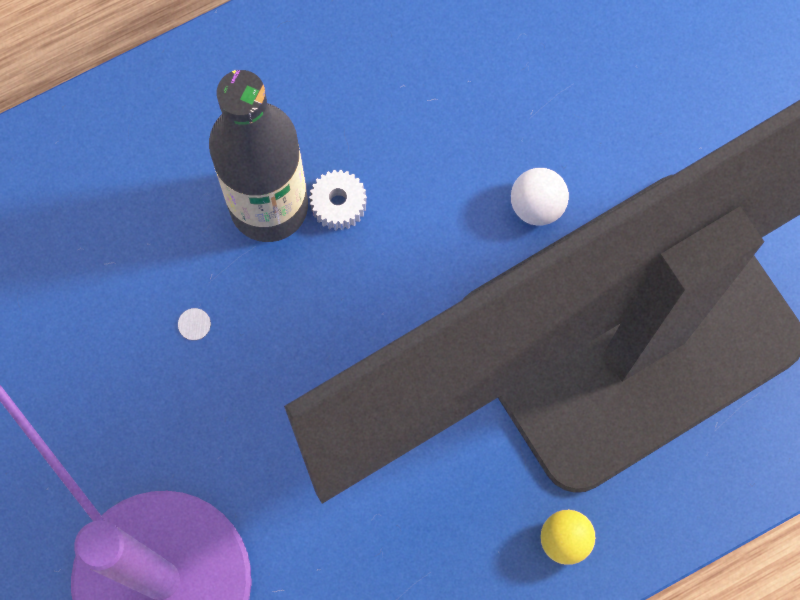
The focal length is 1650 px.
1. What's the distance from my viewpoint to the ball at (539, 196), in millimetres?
1202
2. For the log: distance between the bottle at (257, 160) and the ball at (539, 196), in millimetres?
230
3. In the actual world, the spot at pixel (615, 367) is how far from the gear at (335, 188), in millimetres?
246
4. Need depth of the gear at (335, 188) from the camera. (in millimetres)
1229
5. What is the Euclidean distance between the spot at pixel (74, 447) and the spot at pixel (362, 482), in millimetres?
211
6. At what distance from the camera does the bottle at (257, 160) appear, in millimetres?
1082
